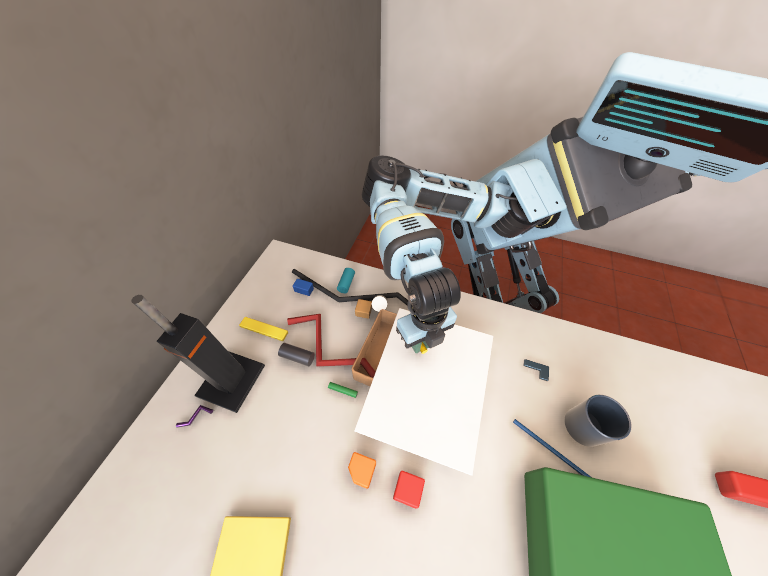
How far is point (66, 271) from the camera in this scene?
54.5cm

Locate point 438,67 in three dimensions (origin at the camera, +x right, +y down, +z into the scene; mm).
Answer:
(274, -1108, 1579)

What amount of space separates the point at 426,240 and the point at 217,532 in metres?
0.66

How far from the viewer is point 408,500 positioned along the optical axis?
586mm

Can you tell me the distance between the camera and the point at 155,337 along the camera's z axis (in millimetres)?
761

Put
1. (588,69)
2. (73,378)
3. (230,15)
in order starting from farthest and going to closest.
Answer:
(588,69), (230,15), (73,378)

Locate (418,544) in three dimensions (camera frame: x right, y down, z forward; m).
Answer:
(0.064, 0.474, 0.580)

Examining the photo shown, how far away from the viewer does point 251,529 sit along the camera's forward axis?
0.57 metres

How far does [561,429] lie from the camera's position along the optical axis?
2.300 feet

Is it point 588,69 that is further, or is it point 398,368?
point 588,69

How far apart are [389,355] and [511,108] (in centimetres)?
153.7

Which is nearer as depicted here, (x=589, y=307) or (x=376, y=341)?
(x=376, y=341)

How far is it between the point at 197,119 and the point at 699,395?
1337 mm

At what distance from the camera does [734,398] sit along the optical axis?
0.75 m

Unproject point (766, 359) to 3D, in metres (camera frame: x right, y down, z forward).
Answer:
(1.991, 0.372, 1.635)

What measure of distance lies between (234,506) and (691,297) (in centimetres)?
247.8

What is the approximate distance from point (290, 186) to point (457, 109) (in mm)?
1099

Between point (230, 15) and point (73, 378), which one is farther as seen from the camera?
point (230, 15)

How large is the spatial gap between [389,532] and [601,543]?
35.4cm

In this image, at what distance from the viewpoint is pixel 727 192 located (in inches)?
62.60

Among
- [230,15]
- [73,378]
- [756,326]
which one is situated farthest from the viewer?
[756,326]

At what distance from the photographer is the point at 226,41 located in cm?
72.3

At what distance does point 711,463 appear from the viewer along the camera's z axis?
0.67 metres
